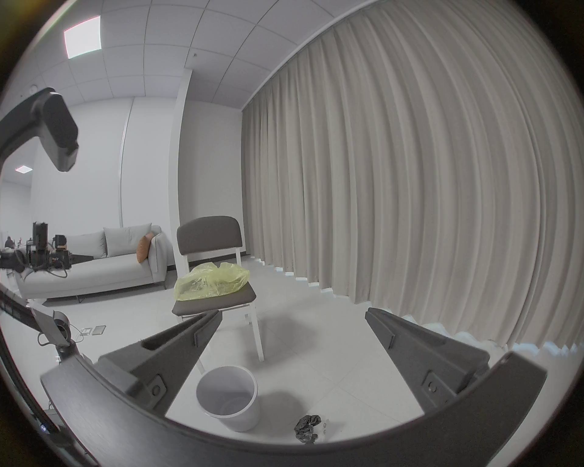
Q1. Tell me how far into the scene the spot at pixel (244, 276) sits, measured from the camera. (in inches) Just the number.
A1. 28.8

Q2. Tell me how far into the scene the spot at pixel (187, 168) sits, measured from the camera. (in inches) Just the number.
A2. 85.5

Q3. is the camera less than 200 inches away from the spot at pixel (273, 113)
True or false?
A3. True

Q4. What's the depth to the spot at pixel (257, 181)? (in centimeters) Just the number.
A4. 232.7

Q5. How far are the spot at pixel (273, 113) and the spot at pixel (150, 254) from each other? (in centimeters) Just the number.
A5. 236.2

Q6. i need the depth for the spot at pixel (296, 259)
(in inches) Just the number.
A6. 71.8

